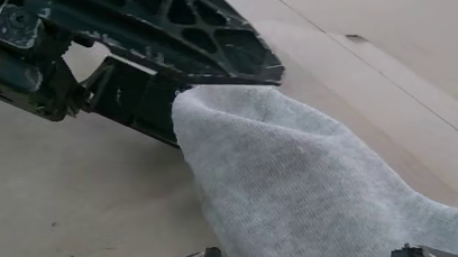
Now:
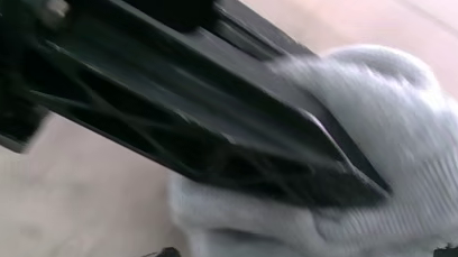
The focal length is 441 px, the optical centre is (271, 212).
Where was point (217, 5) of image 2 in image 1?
moved
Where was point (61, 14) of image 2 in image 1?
moved
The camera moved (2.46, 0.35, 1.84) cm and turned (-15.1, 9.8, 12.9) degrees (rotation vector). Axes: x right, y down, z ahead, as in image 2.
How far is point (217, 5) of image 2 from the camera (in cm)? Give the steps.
Same point in image 1: it moved, so can't triangulate
Estimated depth ≈ 10.2 cm
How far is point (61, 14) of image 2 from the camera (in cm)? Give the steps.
Same point in image 1: it moved, so can't triangulate
Estimated depth ≈ 7.4 cm
